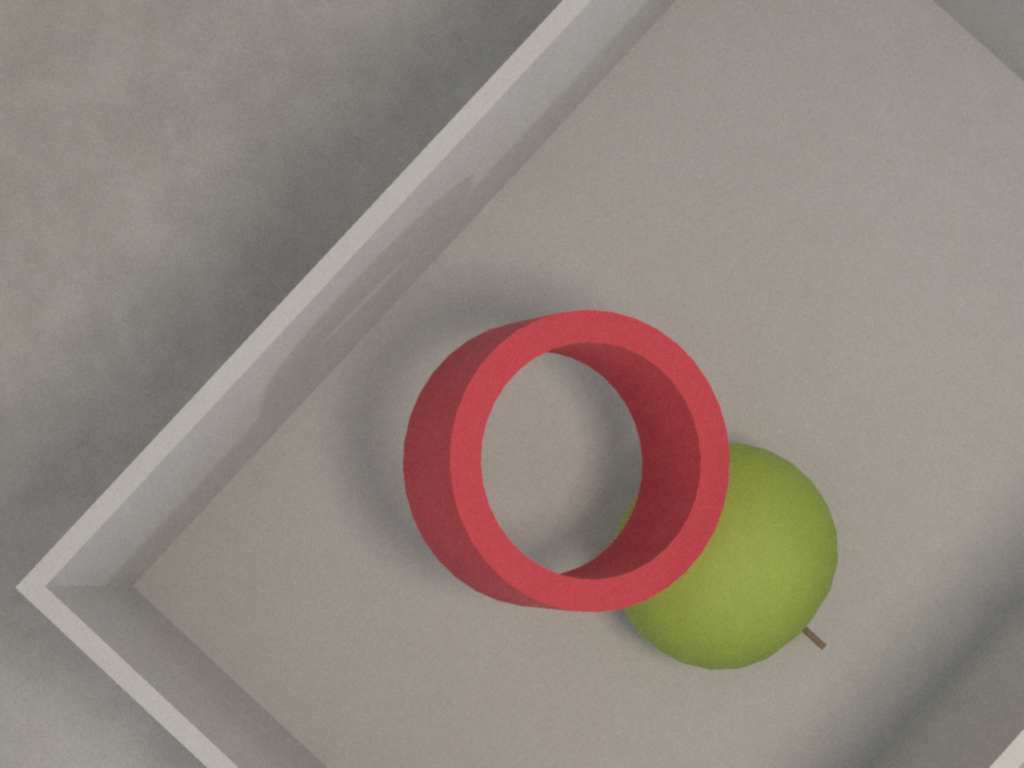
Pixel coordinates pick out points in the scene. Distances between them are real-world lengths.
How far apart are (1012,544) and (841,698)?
3.39 inches

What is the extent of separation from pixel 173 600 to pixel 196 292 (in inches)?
4.57

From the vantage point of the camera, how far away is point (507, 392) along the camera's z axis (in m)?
0.903

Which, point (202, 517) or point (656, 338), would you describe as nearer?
point (656, 338)

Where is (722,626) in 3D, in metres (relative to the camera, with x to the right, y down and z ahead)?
(0.072, 0.083, 0.823)

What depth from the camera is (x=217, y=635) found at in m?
0.895

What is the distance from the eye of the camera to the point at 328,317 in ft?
2.602

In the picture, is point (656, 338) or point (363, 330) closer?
point (656, 338)

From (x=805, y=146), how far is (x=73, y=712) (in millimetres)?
347

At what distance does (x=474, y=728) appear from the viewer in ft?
2.927

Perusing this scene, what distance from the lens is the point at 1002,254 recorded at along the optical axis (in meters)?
0.906

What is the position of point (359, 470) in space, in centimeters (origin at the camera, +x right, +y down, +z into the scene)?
(-5.7, 3.2, 90.0)

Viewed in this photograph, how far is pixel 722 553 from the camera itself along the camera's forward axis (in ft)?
2.679

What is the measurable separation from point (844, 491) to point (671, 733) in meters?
0.111

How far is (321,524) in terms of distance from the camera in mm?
899

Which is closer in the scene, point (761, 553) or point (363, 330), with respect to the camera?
point (761, 553)

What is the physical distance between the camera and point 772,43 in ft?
2.996

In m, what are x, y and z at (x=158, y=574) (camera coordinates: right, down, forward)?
(-0.132, 0.071, 0.897)

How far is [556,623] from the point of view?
2.938ft

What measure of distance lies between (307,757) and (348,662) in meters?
0.041

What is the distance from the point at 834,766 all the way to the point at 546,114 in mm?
263
